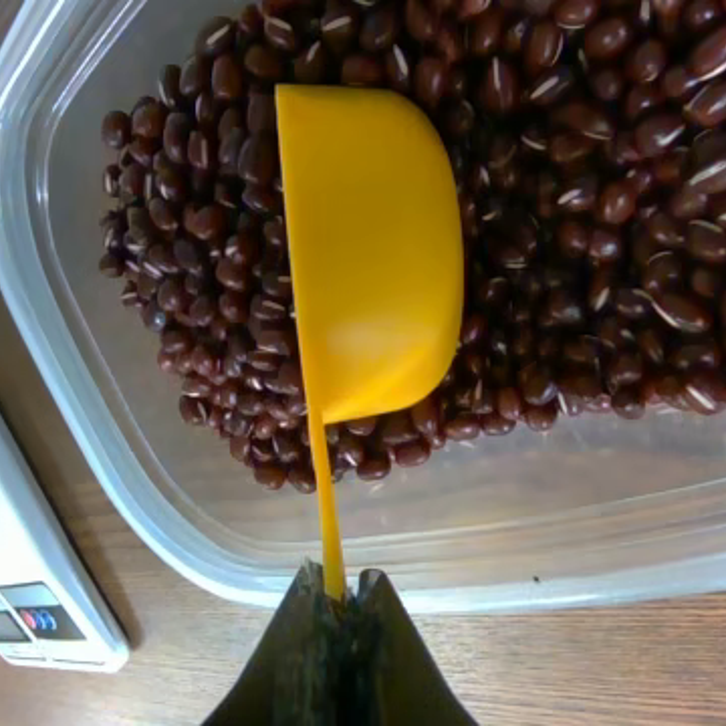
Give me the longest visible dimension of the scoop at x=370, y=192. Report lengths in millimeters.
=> 53 millimeters
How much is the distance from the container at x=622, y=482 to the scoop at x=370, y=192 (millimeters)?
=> 102 millimeters
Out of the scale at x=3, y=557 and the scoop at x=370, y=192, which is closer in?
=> the scoop
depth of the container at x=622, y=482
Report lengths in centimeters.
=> 15.9 centimeters
